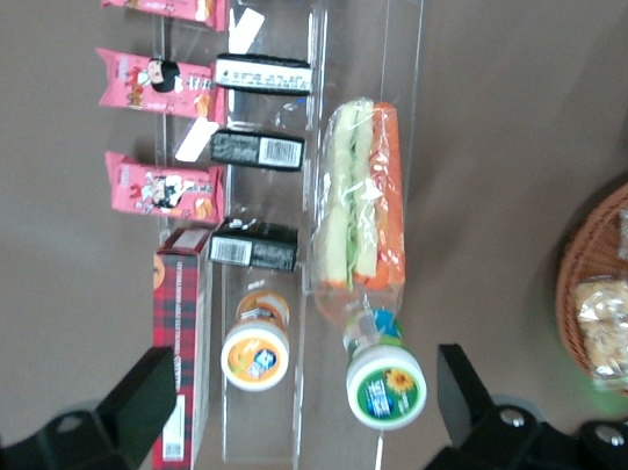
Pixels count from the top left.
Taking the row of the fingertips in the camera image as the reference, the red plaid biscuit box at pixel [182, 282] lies above it.
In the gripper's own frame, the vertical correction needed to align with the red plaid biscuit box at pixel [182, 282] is 6 cm down.
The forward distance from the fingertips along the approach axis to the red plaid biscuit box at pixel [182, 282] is 24 cm.
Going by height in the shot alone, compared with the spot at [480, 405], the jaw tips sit higher.
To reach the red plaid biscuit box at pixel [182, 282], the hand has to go left.
